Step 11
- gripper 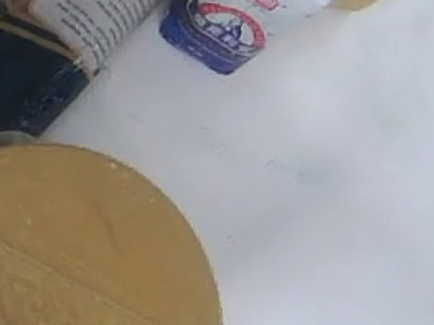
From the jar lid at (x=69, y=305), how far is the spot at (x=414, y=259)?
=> 0.279m.
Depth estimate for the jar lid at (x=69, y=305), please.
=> 0.200m.
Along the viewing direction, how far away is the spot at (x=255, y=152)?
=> 0.419m.
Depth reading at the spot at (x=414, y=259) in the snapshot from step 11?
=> 0.441m.
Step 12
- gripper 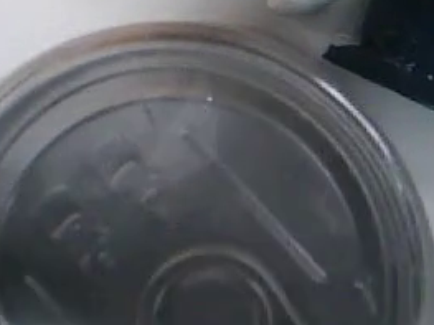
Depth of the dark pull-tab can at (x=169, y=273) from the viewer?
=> 0.121m.
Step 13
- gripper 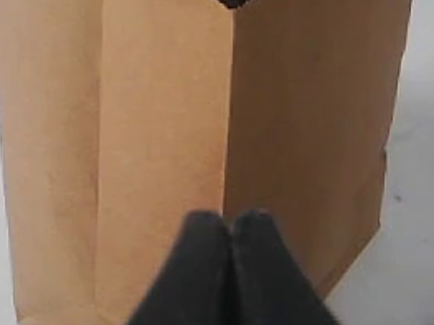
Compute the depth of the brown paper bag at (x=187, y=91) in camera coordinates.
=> 0.313m.
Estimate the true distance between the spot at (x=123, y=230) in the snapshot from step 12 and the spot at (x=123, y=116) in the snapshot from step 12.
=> 0.017m.
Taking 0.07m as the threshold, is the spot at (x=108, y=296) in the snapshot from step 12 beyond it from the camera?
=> Yes.
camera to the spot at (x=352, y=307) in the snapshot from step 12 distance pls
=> 0.121m.
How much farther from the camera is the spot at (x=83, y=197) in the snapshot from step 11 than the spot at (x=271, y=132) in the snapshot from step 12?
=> 0.091m.
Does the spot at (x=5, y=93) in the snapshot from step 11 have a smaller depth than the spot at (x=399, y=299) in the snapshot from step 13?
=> Yes.
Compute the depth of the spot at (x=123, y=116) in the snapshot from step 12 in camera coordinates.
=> 0.118m.
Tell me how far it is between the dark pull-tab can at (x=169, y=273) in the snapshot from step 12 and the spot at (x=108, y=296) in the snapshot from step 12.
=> 0.010m.
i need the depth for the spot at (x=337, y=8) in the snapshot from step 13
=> 0.351m.
